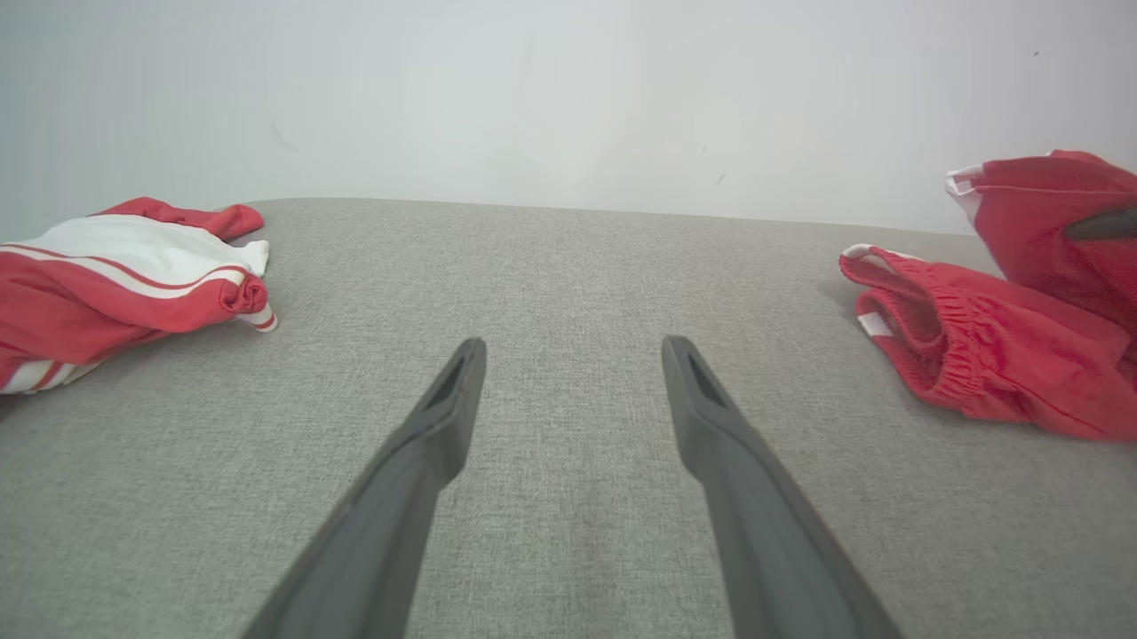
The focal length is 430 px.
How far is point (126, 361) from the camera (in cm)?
22.3
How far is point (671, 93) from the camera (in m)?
0.552
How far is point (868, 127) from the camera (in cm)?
58.0
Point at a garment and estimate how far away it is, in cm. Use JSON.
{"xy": [996, 356], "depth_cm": 21.2}
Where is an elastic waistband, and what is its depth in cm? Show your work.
Pixel: (925, 333)
Edge pixels: (865, 245), (980, 394)
Apparent size = √((980 - 865)² + (394 - 245)²) = 188 px
True size ≈ 10.9 cm
Depth = focal length × true size / apparent size = 430 × 10.9 / 188 = 24.9 cm
